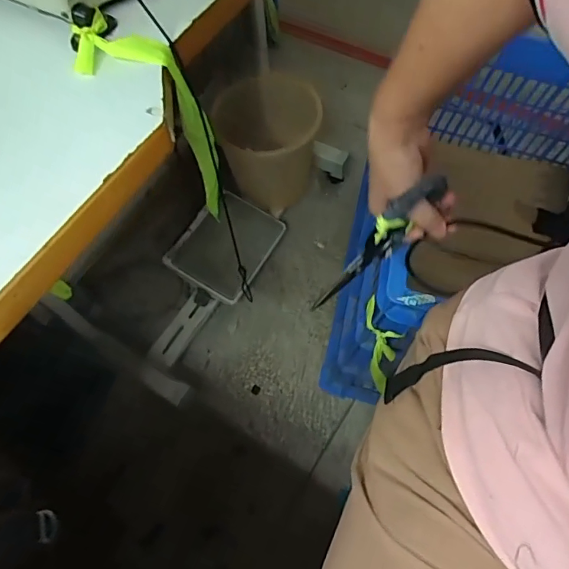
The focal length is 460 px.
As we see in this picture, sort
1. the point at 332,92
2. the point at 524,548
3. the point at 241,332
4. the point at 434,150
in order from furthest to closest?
the point at 332,92 → the point at 434,150 → the point at 241,332 → the point at 524,548

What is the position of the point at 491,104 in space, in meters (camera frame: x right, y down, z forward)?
(0.566, -0.494, 1.257)

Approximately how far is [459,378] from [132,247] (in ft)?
3.457

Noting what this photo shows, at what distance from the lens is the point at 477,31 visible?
0.311 m

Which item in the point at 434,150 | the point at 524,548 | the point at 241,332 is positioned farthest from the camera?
the point at 434,150

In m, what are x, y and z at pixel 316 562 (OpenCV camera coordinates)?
(0.072, 0.618, 1.022)

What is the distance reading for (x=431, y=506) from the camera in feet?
1.137

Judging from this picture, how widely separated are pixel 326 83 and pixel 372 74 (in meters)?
0.159

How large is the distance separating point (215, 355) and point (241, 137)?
62.8cm

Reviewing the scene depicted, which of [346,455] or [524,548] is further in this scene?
[346,455]

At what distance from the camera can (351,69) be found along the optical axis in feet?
5.059

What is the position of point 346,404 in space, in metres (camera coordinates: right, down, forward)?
(0.144, 0.279, 1.072)

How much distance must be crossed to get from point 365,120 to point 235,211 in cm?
71.5

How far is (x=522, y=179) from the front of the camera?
1313mm

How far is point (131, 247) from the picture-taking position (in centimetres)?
123.9

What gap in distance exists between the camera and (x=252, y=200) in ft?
4.114

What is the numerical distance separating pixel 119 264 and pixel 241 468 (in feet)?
2.001

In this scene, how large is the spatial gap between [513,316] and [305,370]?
0.788 metres

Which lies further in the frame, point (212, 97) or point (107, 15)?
point (212, 97)

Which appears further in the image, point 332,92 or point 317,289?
point 332,92

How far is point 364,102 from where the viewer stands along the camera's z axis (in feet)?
5.204

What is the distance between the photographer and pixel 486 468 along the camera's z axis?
0.327 metres

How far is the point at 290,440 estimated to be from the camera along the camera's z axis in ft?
3.524
